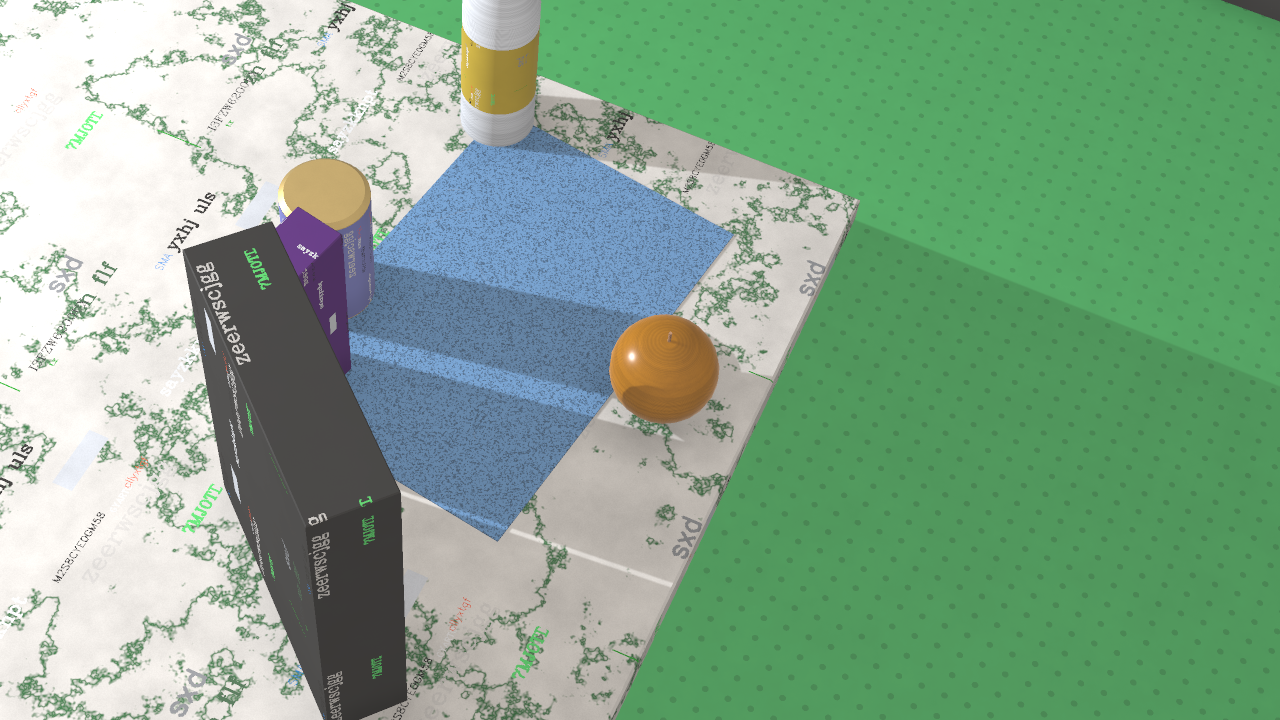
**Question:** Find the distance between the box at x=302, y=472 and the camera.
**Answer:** Approximately 1.12 m.

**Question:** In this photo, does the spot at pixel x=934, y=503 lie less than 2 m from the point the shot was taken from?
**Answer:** Nope.

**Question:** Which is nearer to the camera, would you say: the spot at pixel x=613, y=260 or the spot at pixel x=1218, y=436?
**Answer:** The spot at pixel x=613, y=260.

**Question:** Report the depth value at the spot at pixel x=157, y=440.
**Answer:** Approximately 1.45 m.

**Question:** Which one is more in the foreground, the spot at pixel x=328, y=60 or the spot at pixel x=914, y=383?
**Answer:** The spot at pixel x=328, y=60.

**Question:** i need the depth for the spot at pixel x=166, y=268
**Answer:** Approximately 1.53 m.

